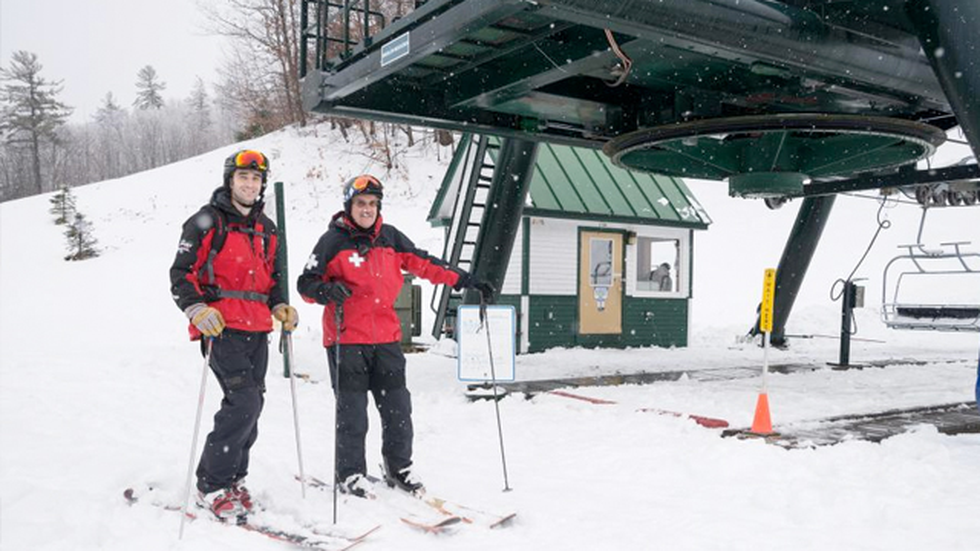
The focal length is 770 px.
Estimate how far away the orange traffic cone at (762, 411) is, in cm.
635.2
